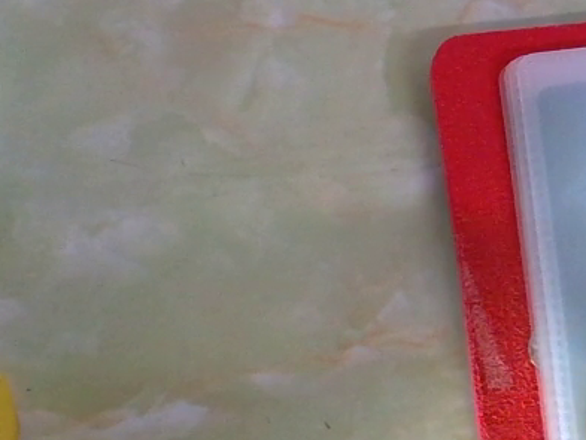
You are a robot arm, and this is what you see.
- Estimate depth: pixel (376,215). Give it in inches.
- about 4.0 inches
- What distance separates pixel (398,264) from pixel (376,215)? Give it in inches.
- about 0.4 inches
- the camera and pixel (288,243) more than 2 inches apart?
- yes
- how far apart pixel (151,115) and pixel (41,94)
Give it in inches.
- about 0.8 inches
